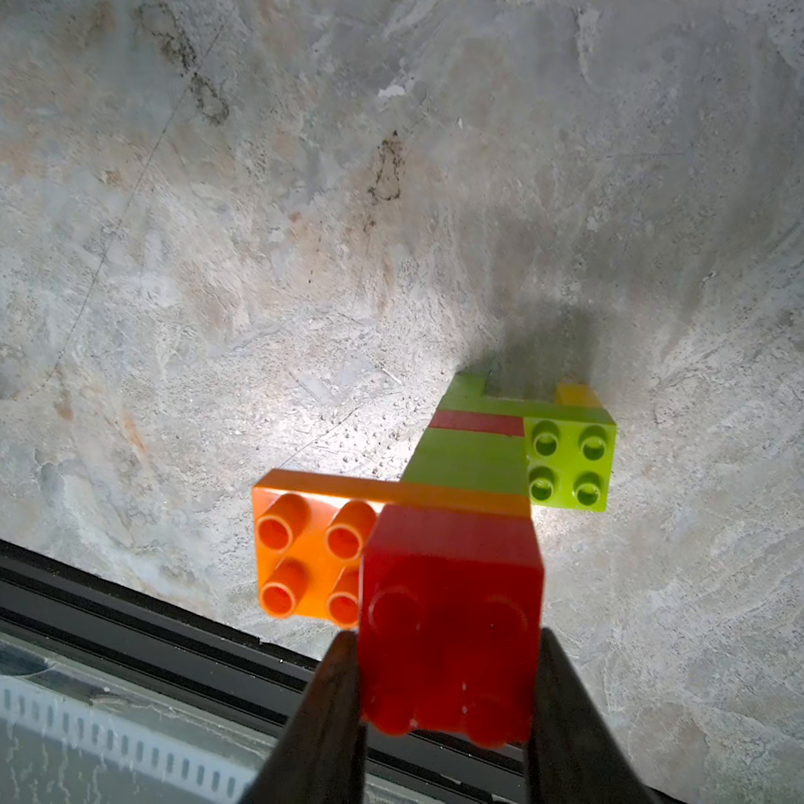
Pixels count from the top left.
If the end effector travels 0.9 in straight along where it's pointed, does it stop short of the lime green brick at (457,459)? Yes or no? yes
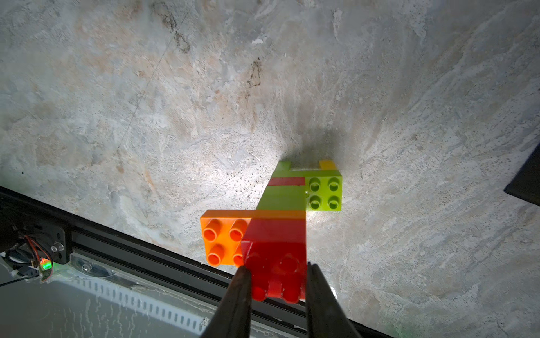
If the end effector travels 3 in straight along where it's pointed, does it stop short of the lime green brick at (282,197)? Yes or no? no
